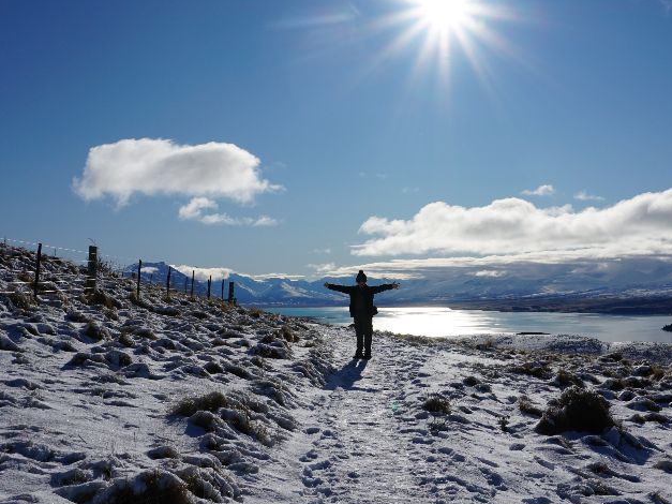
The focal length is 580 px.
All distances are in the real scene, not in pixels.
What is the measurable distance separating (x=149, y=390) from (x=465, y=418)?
5.96 m

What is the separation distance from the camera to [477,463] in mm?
8647

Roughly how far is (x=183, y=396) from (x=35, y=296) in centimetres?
895

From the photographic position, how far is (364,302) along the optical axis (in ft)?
65.8

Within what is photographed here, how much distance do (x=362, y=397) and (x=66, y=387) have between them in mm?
6441

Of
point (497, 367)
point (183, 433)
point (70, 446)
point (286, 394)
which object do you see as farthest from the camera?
point (497, 367)

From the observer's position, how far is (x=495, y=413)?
12.5 metres

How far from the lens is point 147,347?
14391 millimetres

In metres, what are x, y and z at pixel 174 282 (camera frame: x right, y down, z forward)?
(-11.84, 2.28, 46.20)

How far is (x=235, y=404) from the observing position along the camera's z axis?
9950 mm

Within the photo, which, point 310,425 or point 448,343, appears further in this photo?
point 448,343

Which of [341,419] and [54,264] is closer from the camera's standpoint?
[341,419]

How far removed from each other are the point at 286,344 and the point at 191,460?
42.1 ft

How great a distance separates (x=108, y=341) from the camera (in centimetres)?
1431

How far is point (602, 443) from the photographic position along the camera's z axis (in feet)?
32.7

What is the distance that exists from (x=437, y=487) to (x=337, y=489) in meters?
1.31

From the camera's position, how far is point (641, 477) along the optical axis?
8.54 m

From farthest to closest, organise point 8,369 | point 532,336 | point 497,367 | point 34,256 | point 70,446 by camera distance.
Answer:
point 532,336 → point 34,256 → point 497,367 → point 8,369 → point 70,446

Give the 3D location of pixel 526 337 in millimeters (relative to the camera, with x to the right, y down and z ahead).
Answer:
(21913, 9777, 63648)

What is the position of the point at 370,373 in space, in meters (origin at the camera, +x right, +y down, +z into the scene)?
(1.16, 3.71, 17.80)

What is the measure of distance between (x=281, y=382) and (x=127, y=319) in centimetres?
683

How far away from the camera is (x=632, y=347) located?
48560 mm

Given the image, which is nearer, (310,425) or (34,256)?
(310,425)
